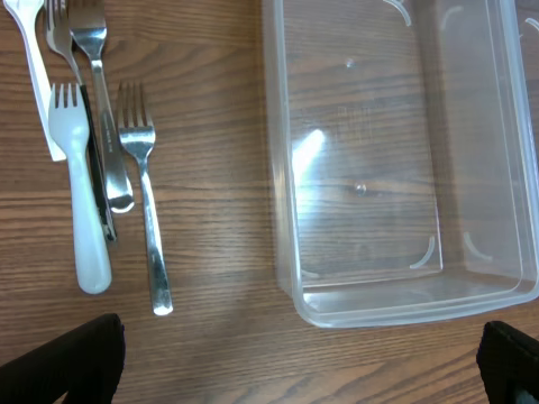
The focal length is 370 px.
In the eye-in-hand camera, how far vertically is the metal fork at pixel (56, 23) from the gripper's approach line (centimetres)?
7.5 centimetres up relative to the gripper axis.

the thin utensil at pixel (69, 117) relative to the jaws, all three axes please
Measure in centimetres.
The thin utensil at pixel (69, 117) is 17.0 centimetres left, 1.2 centimetres up and 19.3 centimetres forward.

how far do I still have to push forward to be even with the metal fork at pixel (56, 23)
Measure in centimetres.
About 23.5 centimetres, forward only.

Where is the metal fork at pixel (56, 23) left-right relative to the gripper fingers, and how far (centimetres)?
My estimate is 18.7 centimetres left.

